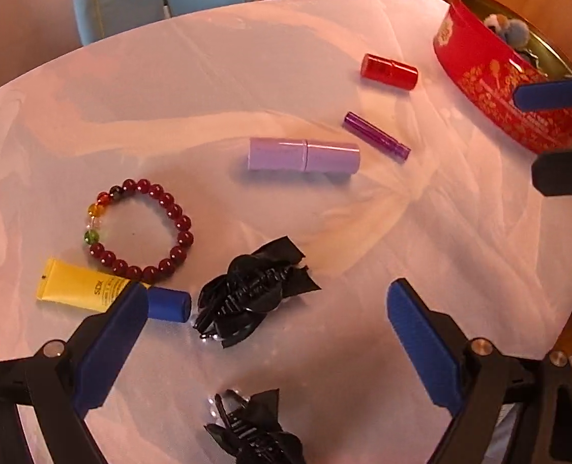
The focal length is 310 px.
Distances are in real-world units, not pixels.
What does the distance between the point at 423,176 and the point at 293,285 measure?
14.0 centimetres

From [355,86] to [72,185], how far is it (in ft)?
0.831

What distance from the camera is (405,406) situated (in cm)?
15.3

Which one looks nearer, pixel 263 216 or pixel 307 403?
pixel 307 403

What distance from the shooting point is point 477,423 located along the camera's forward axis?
48 mm

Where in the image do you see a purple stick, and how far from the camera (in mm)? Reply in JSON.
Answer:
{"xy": [376, 135], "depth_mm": 228}

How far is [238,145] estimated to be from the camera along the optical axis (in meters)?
0.214

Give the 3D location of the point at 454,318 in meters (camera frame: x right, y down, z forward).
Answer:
(0.112, 0.060, 0.180)

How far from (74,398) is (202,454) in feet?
0.350

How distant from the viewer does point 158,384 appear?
143 mm

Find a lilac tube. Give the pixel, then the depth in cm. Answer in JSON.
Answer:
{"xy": [302, 156], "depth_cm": 19.5}

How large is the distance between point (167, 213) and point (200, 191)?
2.7cm

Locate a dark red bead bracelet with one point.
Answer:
(142, 228)

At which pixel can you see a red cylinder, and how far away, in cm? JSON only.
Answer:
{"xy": [389, 71], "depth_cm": 25.1}

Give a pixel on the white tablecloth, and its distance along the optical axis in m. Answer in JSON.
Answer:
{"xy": [218, 79], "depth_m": 0.241}

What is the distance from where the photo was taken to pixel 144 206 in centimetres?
18.4

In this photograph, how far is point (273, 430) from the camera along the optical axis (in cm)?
12.0

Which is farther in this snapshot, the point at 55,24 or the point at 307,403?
the point at 55,24

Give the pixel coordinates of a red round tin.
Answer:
(508, 90)

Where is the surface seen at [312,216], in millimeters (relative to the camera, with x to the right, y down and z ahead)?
(17, -10, 198)

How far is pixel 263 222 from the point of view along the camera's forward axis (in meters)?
0.192

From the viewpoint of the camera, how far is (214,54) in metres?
0.256

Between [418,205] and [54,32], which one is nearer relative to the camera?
[418,205]
